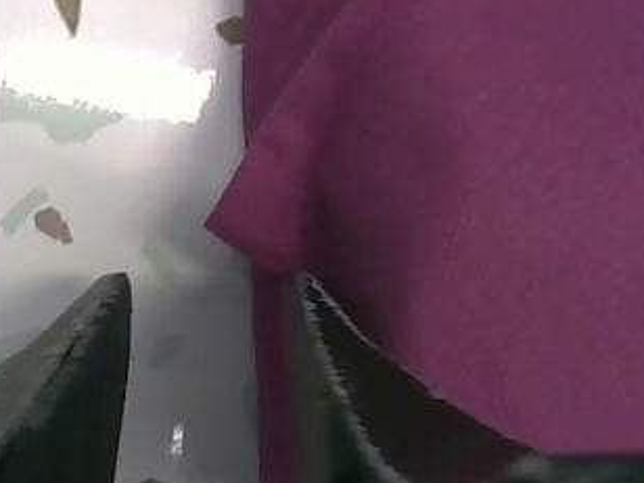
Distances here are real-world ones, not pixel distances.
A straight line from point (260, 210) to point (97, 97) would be 0.04 m long.
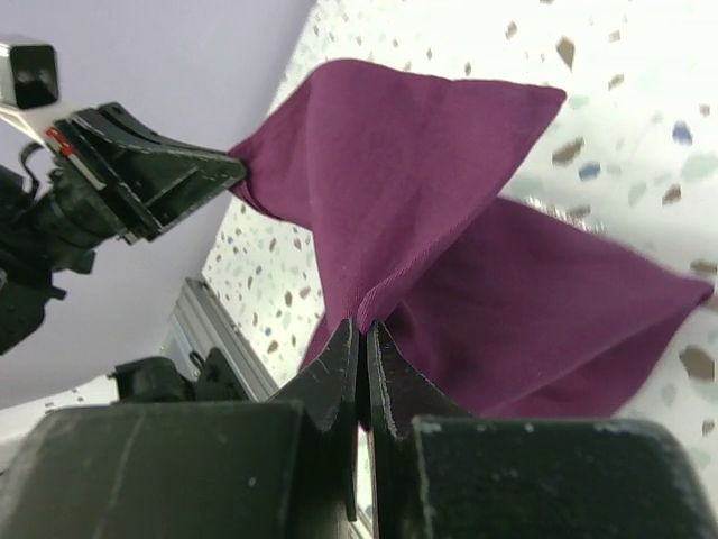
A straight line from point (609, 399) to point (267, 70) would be 0.69 m long.
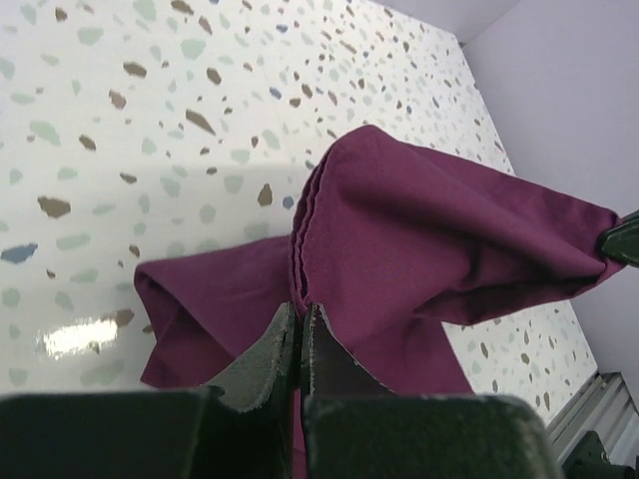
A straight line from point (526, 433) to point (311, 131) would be 0.44 m long.
